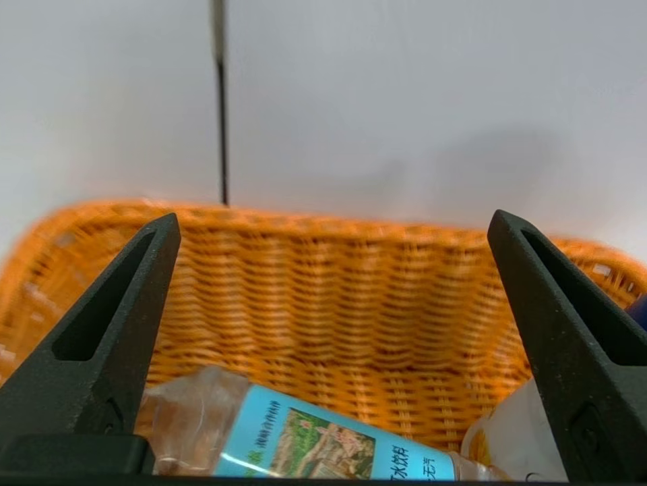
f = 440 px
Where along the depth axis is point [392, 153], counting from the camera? 19.0 centimetres
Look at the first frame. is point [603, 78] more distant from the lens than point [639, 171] nope
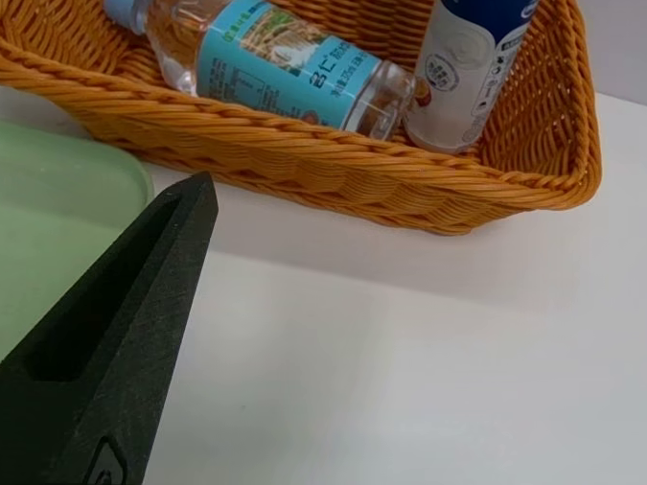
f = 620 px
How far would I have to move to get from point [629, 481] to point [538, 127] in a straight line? 19.0 centimetres
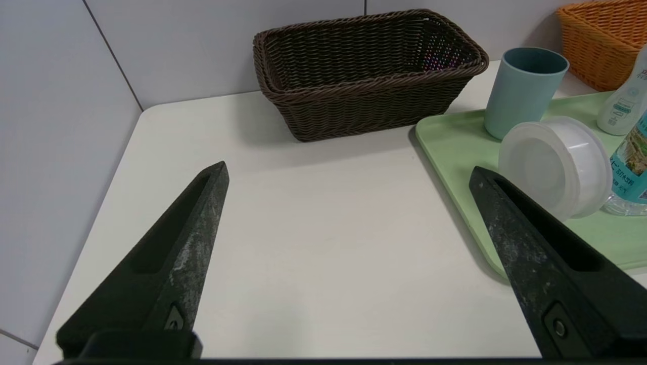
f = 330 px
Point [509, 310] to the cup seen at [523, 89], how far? 25.3 centimetres
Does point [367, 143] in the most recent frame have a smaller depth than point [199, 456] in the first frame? nope
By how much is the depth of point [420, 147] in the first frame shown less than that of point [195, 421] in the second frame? 9.3 centimetres
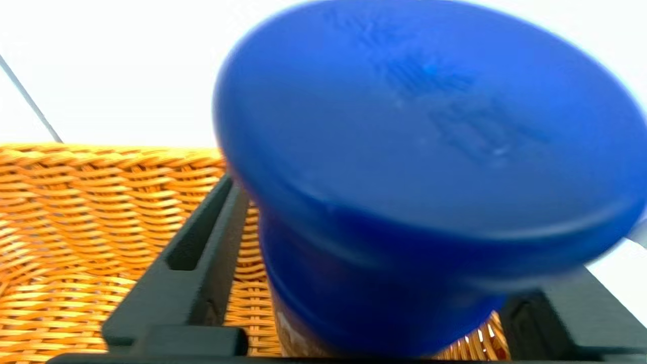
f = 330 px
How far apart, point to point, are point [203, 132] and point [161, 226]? 6.4 centimetres
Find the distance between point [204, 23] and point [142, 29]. 2.5 centimetres
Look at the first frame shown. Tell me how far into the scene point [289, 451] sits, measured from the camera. 15.6 centimetres
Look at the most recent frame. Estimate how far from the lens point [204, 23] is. 13.0 centimetres
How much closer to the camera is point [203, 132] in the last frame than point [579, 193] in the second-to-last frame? 11.2 centimetres
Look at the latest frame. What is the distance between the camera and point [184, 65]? 14.3 centimetres
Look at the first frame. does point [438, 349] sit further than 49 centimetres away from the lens nope
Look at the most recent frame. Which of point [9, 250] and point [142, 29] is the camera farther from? point [9, 250]
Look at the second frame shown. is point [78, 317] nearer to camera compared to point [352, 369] yep
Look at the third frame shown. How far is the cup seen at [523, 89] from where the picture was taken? 38.1 centimetres
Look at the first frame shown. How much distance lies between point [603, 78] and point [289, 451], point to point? 17.8 centimetres
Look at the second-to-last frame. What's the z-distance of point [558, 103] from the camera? 48.8 centimetres
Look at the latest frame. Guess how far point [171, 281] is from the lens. 7.8 centimetres
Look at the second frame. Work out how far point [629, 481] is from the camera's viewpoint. 29.3 centimetres
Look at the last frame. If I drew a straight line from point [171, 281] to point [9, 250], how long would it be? 18.4 centimetres
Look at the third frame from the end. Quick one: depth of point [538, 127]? 33.5 centimetres
